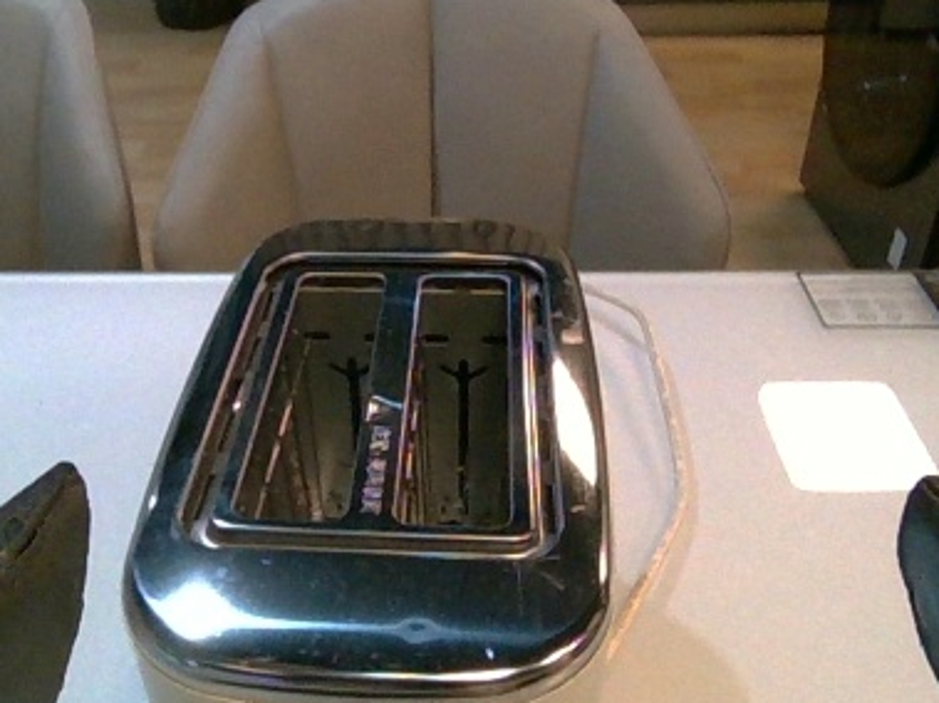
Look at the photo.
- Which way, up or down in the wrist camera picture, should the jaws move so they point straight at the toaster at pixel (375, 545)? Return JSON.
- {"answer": "down"}
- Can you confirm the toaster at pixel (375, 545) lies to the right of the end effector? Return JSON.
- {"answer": false}
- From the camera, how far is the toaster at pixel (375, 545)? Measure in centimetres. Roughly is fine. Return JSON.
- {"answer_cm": 30}
